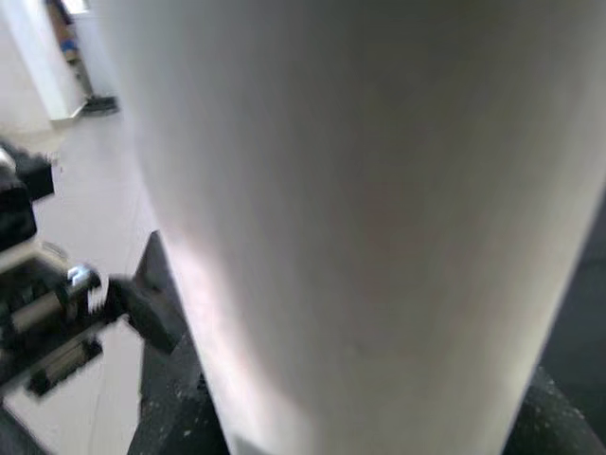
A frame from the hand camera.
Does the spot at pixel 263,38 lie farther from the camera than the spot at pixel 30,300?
No.
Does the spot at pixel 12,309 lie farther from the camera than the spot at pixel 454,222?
Yes.
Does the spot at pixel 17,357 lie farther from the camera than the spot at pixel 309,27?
Yes.
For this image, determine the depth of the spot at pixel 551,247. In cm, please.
~5.1 cm.
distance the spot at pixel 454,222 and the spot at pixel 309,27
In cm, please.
~2.7 cm.
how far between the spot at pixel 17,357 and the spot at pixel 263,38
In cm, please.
~19.4 cm.
